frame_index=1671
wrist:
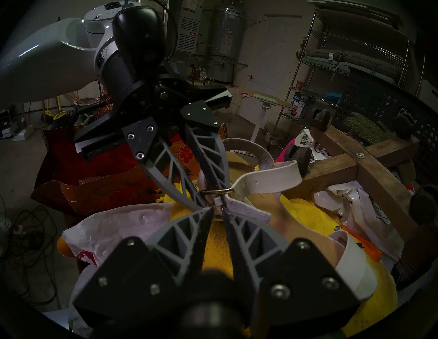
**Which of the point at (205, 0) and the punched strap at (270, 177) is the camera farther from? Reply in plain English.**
The point at (205, 0) is further away.

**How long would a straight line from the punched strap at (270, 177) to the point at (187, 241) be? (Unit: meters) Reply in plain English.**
0.09 m or so.

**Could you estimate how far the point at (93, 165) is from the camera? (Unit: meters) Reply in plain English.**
I'd say 0.33 m.

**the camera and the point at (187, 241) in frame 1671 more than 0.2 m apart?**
no

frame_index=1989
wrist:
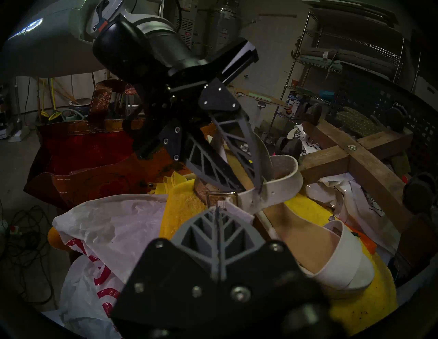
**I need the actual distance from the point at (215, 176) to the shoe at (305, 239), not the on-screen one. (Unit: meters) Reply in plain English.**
They're about 0.13 m apart.

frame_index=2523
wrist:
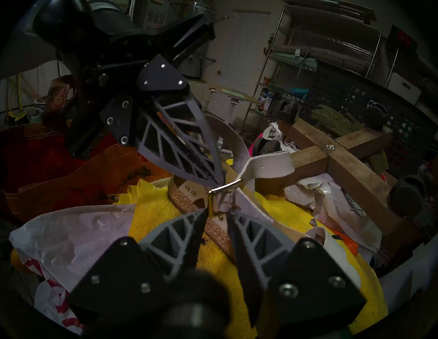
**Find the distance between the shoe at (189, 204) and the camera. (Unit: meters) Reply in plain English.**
Its depth is about 0.17 m.

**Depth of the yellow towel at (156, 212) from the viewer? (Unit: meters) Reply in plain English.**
The yellow towel at (156, 212) sits about 0.17 m away.

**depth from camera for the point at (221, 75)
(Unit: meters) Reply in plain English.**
Maybe 3.04 m.

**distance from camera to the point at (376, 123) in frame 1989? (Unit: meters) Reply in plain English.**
Depth: 0.35 m.

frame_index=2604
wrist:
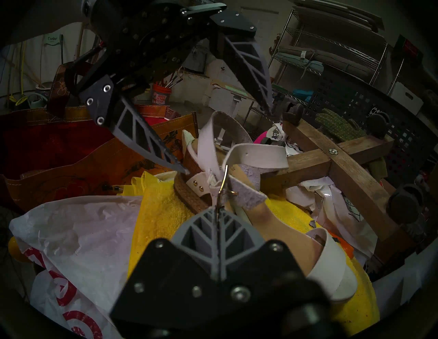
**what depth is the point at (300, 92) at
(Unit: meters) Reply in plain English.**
About 1.93 m.

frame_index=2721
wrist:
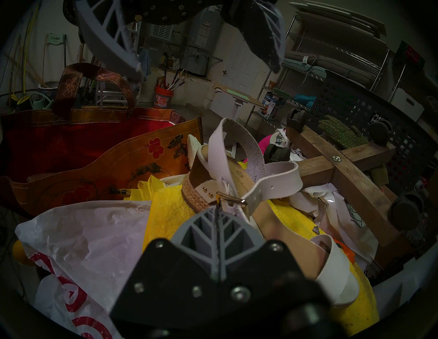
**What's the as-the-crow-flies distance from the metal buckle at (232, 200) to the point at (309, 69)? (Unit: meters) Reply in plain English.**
Roughly 2.23 m.

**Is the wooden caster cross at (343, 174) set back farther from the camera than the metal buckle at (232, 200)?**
yes

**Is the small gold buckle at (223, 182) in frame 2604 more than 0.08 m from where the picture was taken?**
yes

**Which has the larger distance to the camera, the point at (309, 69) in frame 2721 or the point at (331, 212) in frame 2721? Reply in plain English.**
The point at (309, 69) in frame 2721 sits farther back.

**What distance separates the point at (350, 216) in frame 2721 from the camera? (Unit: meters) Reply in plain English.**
Looks like 0.26 m.

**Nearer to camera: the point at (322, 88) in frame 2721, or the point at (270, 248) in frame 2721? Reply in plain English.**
Going with the point at (270, 248) in frame 2721.

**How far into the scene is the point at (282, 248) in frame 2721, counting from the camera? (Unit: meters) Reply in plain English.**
0.07 m or so.

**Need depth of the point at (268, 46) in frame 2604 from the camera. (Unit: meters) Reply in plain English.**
The camera is 2.35 m from the point at (268, 46) in frame 2604.

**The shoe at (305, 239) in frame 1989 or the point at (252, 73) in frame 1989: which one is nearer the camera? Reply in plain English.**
The shoe at (305, 239) in frame 1989, it seems.

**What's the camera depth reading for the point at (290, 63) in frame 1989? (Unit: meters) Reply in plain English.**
Looks like 2.34 m.

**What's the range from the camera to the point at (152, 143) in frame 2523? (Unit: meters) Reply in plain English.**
Roughly 0.11 m.

